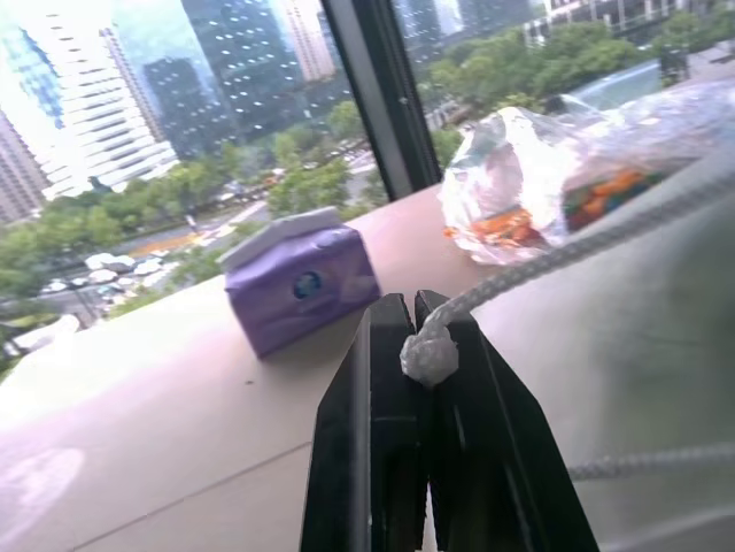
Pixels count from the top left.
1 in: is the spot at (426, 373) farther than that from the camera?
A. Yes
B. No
A
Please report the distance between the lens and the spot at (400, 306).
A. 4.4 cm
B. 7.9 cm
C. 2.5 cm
B
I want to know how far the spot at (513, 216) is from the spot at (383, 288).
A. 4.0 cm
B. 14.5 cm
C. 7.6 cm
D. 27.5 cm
B
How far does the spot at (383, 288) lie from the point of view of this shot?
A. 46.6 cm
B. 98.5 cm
A
